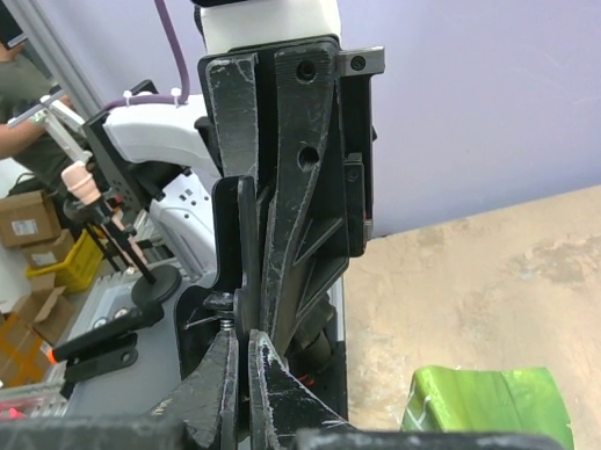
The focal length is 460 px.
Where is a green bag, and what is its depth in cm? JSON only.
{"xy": [520, 401], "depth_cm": 35.6}
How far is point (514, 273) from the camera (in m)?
0.633
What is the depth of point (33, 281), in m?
2.642
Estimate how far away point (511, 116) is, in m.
0.662
